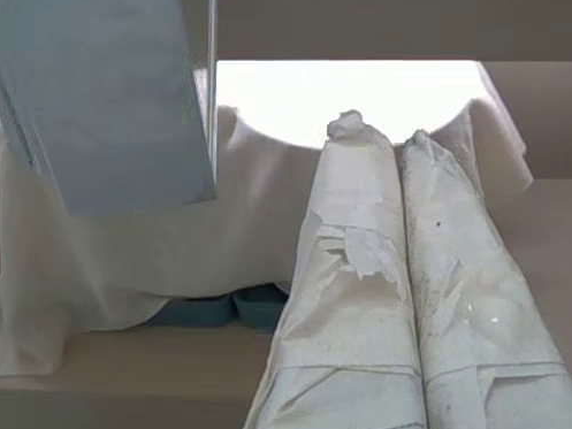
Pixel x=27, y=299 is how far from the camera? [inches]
30.9 in
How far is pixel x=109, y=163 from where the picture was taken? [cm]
18.1 cm
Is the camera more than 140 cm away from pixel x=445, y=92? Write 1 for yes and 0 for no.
0
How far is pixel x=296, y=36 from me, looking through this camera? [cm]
46.5 cm
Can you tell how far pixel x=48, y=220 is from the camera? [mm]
734 mm
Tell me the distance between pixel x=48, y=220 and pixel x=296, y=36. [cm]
37.5 cm
